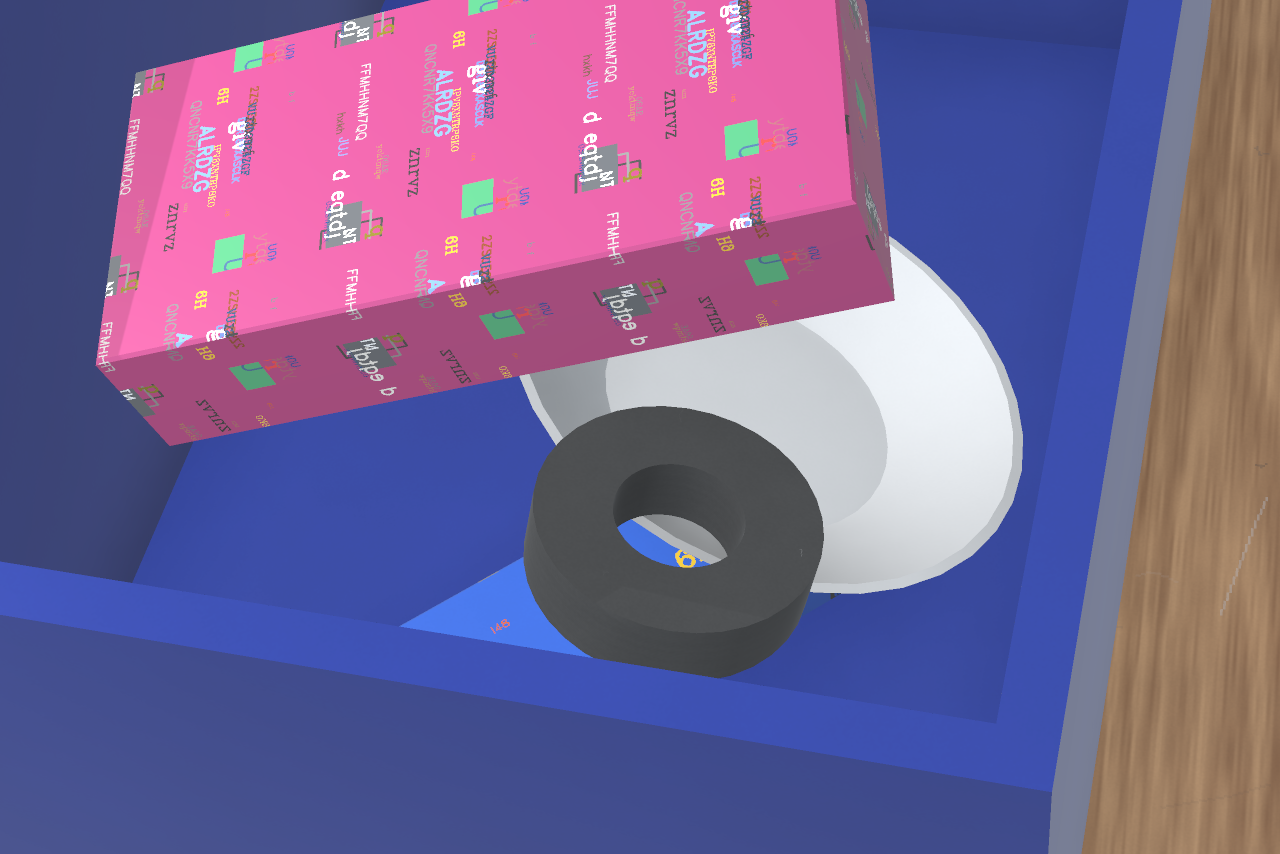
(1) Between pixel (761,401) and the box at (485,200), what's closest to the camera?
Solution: The box at (485,200).
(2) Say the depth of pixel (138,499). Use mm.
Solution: 697mm.
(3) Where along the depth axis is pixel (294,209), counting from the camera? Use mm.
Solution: 523mm.
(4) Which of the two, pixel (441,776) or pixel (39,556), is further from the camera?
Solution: Pixel (39,556).
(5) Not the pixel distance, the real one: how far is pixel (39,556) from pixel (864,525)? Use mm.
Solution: 227mm.
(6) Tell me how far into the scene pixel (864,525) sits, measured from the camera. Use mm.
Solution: 622mm.
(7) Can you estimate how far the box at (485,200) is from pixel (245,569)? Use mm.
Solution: 229mm.
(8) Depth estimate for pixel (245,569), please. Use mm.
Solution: 698mm.
